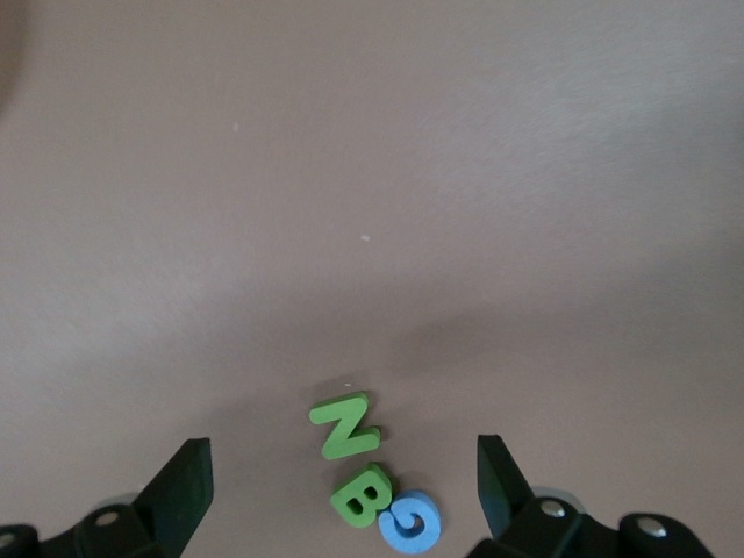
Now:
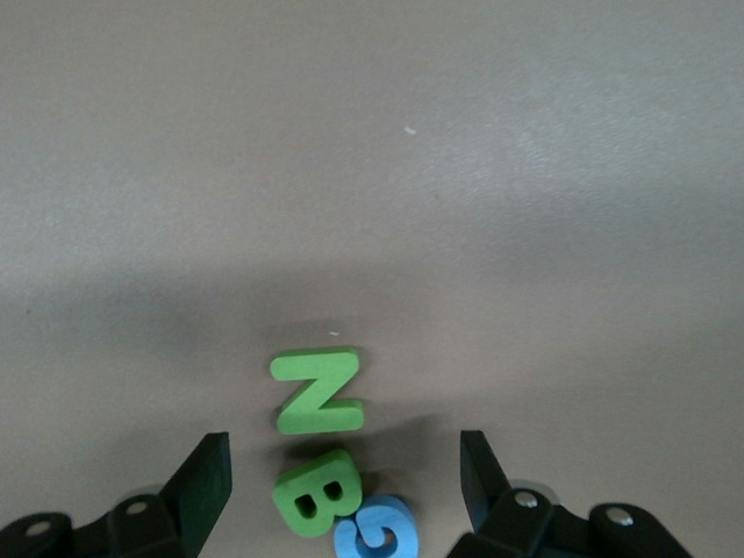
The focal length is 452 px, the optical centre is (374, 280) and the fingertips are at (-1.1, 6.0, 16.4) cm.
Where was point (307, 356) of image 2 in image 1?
[331, 404]
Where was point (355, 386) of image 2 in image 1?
[371, 418]
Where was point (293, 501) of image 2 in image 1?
[345, 504]
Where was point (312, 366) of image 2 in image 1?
[336, 411]
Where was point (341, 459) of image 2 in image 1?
[372, 470]
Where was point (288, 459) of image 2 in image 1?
[337, 476]
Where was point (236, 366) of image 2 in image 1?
[288, 419]
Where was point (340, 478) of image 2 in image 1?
[373, 483]
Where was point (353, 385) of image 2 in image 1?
[370, 417]
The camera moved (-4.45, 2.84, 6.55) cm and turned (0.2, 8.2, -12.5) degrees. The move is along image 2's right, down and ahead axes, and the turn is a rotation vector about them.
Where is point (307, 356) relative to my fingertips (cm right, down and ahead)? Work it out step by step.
Match in image 1: (331, 404)
Lens distortion: small
Corrected for the turn = (331, 404) rotated by (-0.2, -8.2, 12.5) degrees = (238, 389)
Disparity in x = 238 - 307 = -69 px
Pixels from centre = 238 - 374 = -136 px
Depth = (focal length * move right - pixels from centre * move ahead) / disparity = (452 * (-4.45) - (-136) * 6.55) / (-69) = (-2011.4 - (-890.8)) / (-69) = -1120.6 / (-69) = 16.2 cm
Right of the camera = (x - centre x) * depth / focal length = (307 - 374) * 16.2 / 452 = -2.4 cm
Down from the camera = (y - centre y) * depth / focal length = (356 - 280) * 16.2 / 452 = 2.7 cm
From the fingertips = (right, down, depth) - fingertips = (-2.4, 2.7, 16.2) - (-1.1, 6.0, 16.4) = (-1.3, -3.3, -0.2) cm
Is that point where the fingertips would close? no
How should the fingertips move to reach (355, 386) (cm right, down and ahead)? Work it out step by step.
Match in image 1: (371, 418)
Lens distortion: small
Corrected for the turn = (371, 418) rotated by (-0.2, -8.2, 12.5) degrees = (276, 411)
Disparity in x = 276 - 355 = -79 px
Pixels from centre = 276 - 374 = -98 px
Depth = (focal length * move right - pixels from centre * move ahead) / disparity = (452 * (-4.45) - (-98) * 6.55) / (-79) = (-2011.4 - (-641.9)) / (-79) = -1369.5 / (-79) = 17.3 cm
Right of the camera = (x - centre x) * depth / focal length = (355 - 374) * 17.3 / 452 = -0.7 cm
Down from the camera = (y - centre y) * depth / focal length = (386 - 280) * 17.3 / 452 = 4.1 cm
From the fingertips = (right, down, depth) - fingertips = (-0.7, 4.1, 17.3) - (-1.1, 6.0, 16.4) = (0.4, -1.9, 0.9) cm
Is that point where the fingertips would close? maybe
